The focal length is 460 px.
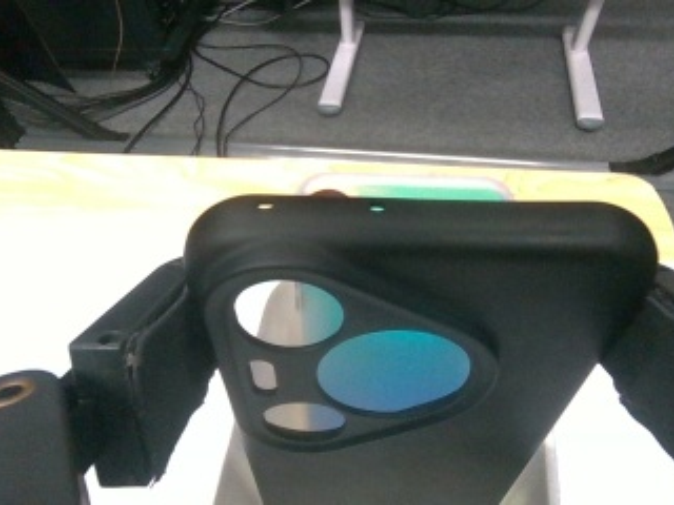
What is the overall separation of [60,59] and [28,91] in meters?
0.183

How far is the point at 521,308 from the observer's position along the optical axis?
74mm

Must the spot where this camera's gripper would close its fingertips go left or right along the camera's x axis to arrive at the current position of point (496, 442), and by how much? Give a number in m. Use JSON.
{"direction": "right", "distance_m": 0.020}

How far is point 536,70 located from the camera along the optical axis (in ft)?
4.683

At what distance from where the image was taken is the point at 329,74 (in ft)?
4.685

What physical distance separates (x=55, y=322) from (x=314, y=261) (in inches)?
10.54

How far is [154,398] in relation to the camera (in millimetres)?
73

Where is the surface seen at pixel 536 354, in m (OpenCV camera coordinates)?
(0.036, 0.018, 0.080)

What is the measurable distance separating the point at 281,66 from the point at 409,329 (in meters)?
1.603

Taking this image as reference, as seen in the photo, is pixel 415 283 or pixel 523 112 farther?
pixel 523 112

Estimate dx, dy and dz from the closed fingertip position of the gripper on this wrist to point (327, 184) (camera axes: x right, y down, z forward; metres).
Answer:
(-0.021, -0.059, 0.241)

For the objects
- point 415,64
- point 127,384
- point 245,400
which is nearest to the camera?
point 127,384

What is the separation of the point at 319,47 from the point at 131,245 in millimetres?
1456

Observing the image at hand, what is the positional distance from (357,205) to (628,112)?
1.536 meters

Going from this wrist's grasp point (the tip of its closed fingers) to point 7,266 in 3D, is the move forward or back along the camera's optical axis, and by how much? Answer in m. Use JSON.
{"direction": "forward", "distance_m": 0.197}

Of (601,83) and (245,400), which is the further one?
(601,83)

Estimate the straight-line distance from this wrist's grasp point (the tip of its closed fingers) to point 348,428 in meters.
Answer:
0.037

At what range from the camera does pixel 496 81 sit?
141.1cm

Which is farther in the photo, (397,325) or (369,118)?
(369,118)

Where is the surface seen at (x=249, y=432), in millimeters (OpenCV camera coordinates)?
(-18, 37, 96)

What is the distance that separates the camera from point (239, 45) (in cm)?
163.1

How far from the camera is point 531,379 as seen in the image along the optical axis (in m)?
0.084

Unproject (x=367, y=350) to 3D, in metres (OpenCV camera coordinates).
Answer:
(0.005, 0.017, 0.081)

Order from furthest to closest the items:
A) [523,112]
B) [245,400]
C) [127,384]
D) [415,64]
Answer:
[415,64], [523,112], [245,400], [127,384]

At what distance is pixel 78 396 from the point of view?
6.9cm

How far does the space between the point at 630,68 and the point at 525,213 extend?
1712mm

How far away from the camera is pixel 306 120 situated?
1370 millimetres
